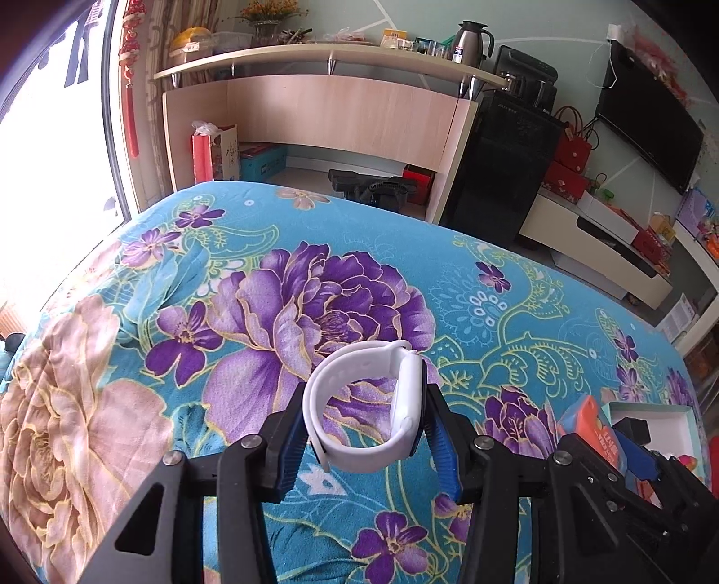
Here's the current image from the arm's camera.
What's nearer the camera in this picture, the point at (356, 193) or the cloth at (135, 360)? cloth at (135, 360)
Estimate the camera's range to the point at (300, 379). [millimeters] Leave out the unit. 183
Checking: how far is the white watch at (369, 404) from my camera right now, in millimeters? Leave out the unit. 181
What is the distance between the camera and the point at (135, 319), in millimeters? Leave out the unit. 175
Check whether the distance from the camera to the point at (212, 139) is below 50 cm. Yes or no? No.
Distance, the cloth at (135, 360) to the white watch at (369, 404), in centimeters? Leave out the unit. 18.3
